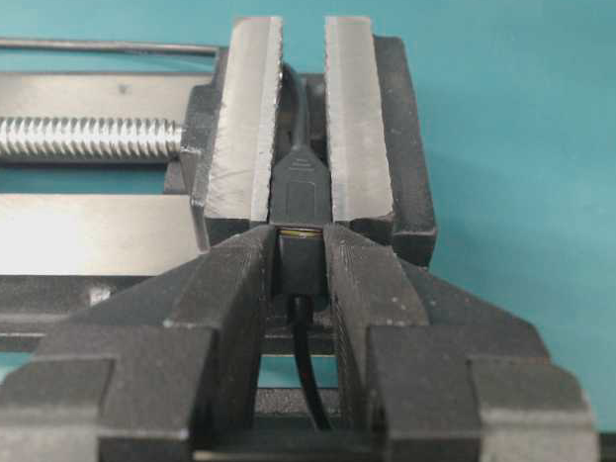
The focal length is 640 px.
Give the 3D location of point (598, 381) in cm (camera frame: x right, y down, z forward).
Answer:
(9.2, 4.7, 20.3)

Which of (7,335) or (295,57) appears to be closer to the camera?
(7,335)

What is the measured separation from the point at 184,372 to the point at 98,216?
0.15 m

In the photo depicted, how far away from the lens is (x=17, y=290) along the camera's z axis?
201 millimetres

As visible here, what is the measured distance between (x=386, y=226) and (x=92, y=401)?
11.9 centimetres

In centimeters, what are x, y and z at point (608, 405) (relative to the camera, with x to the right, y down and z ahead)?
(9.2, 5.3, 19.6)

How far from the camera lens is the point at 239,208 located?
7.00 inches

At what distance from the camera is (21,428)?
0.07 meters

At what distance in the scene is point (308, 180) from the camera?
0.622 feet

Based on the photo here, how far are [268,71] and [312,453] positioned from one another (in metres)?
0.17

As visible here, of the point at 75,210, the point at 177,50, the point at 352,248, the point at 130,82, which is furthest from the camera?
the point at 177,50

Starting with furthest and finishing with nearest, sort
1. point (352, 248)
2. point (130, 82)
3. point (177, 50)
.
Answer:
point (177, 50)
point (130, 82)
point (352, 248)

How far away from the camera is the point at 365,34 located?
0.784ft

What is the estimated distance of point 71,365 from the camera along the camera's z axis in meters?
0.08

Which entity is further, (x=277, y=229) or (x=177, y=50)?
(x=177, y=50)

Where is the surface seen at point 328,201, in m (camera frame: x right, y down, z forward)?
(0.006, -0.008, 0.183)

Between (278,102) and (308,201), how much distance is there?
0.05m

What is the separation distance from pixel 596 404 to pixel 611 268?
0.203 feet

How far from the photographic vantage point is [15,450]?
6.7 centimetres

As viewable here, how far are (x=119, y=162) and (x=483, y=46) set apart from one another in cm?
20.5

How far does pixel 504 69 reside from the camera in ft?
1.10

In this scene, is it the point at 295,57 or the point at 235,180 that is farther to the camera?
the point at 295,57

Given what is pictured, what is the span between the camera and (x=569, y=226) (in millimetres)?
254
